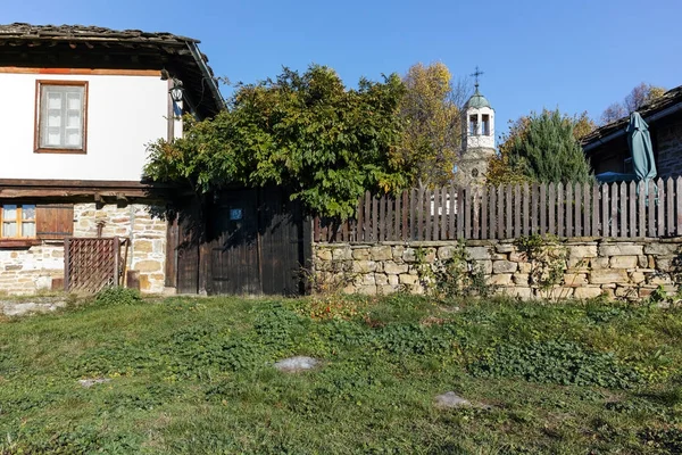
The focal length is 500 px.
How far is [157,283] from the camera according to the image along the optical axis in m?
10.9

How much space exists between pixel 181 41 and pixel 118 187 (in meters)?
3.31

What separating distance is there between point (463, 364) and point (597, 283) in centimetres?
325

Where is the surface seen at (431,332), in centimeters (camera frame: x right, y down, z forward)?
(118, 137, 651)

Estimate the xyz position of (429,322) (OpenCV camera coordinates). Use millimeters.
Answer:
(1231, 1327, 6961)

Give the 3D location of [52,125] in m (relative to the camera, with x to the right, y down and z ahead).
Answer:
(-6.19, -2.18, 10.70)

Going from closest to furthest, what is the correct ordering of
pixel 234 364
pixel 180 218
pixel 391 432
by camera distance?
1. pixel 391 432
2. pixel 234 364
3. pixel 180 218

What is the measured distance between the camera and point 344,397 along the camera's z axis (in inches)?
180

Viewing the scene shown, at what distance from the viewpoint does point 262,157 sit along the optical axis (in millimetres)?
8555

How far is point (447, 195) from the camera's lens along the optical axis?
8.53 m

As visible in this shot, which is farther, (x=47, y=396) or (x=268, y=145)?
(x=268, y=145)

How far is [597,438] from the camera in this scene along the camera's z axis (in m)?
3.67

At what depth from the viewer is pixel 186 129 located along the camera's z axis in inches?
428

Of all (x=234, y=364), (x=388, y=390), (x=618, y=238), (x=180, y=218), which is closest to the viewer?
(x=388, y=390)

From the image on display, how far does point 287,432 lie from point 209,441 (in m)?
0.57

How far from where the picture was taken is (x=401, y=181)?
891cm

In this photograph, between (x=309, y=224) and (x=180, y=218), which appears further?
(x=180, y=218)

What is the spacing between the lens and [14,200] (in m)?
10.7

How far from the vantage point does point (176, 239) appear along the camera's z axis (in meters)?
11.1

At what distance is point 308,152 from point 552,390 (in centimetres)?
521

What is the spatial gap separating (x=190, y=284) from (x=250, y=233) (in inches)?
82.0

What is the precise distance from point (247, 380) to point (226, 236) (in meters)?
5.65

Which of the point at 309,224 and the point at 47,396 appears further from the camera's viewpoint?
the point at 309,224
